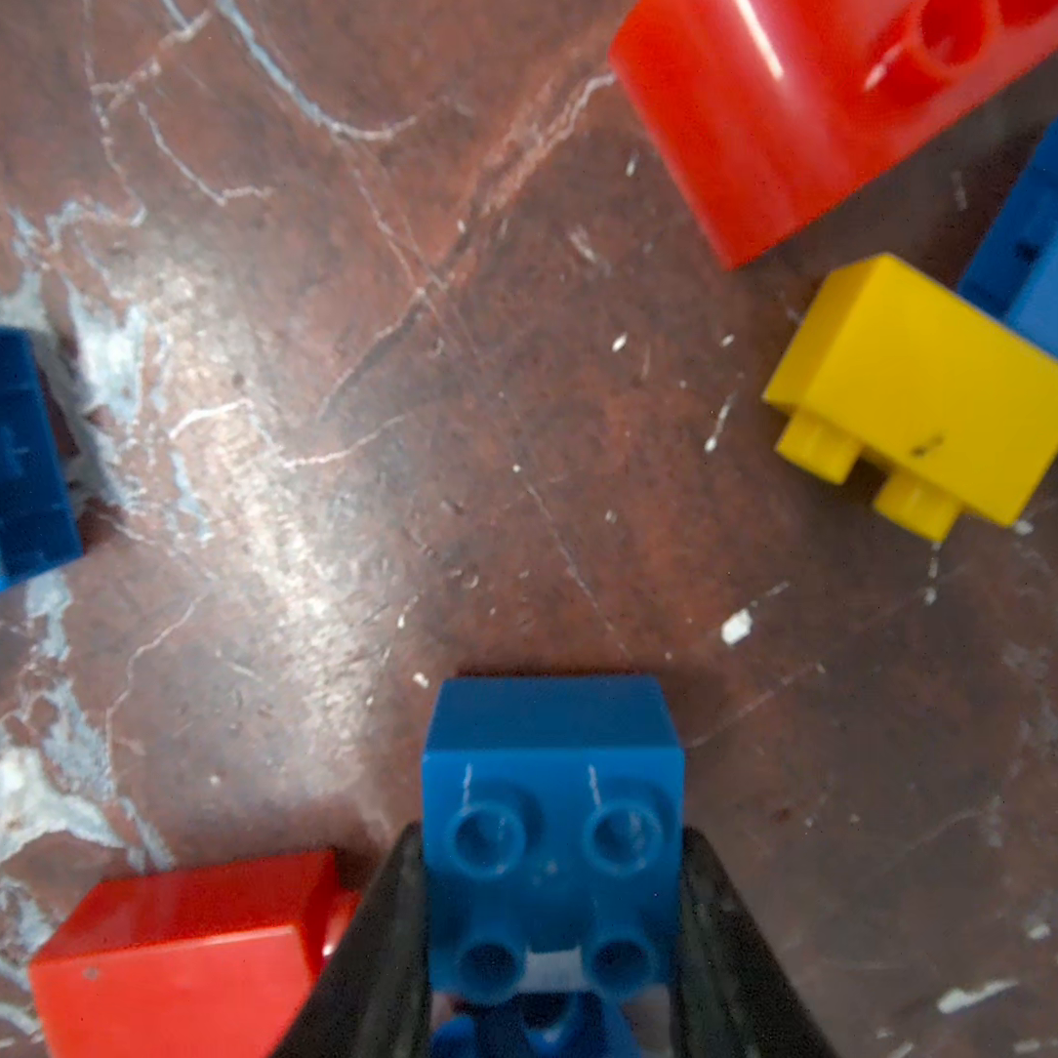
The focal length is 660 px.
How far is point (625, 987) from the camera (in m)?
0.081
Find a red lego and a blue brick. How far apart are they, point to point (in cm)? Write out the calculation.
Red lego: at (843, 17), depth ≈ 7.1 cm
Blue brick: at (550, 756), depth ≈ 8.0 cm
Difference across the image ≈ 8.4 cm
Depth difference = 8.0 - 7.1 = 0.9 cm
Straight-line distance = sqrt(difference across the image^2 + depth difference^2) = sqrt(8.4^2 + 0.9^2) = 8.4 cm
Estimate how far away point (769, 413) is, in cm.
9.7
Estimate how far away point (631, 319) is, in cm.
9.4
